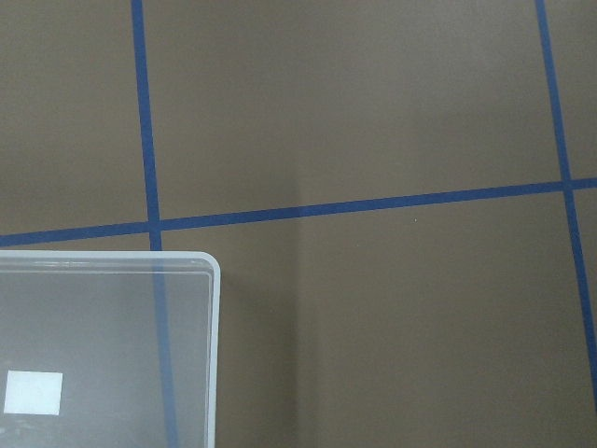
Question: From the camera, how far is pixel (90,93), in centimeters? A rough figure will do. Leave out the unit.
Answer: 39

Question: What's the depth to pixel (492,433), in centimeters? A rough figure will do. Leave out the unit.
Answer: 40

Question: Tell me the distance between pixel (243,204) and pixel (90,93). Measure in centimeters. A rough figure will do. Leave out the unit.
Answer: 17

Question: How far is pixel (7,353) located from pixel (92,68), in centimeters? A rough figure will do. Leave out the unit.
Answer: 26

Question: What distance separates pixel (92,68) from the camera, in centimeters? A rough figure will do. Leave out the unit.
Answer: 39

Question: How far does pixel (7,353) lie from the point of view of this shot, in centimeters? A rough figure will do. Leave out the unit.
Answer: 36

